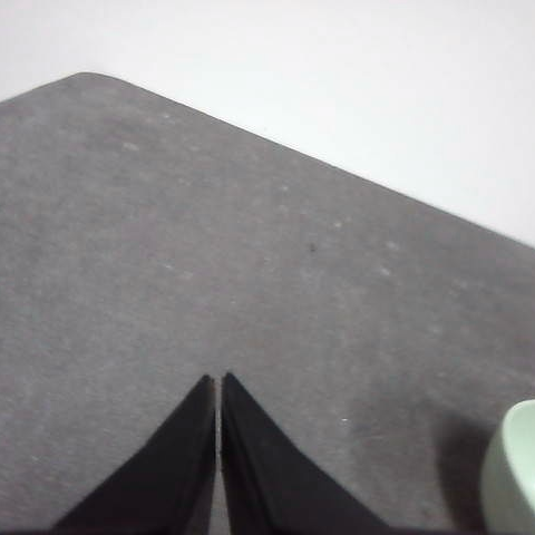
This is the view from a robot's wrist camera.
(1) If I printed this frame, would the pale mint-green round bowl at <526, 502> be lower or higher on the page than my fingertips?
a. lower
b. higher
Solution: a
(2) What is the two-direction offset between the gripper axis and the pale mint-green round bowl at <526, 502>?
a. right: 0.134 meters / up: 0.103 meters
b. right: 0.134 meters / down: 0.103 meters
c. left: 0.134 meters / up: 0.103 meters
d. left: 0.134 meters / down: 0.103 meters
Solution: b
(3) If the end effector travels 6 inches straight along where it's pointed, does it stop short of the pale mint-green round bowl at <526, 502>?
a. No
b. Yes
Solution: a
